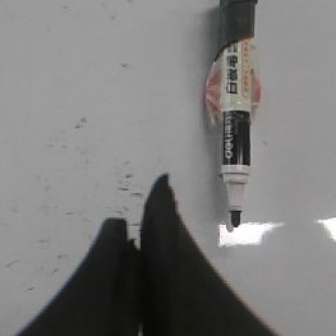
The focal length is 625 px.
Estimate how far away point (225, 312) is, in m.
0.09
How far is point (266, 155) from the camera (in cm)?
33.7
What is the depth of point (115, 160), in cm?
34.0
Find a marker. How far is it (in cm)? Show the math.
Pixel: (234, 96)
Endpoints: (220, 95), (252, 95)
Span in the image = 252 - 220 = 32 px
Actual span ≈ 1.6 cm
Distance = focal length * actual span / span in the image = 625 * 1.6 / 32 = 31.2 cm
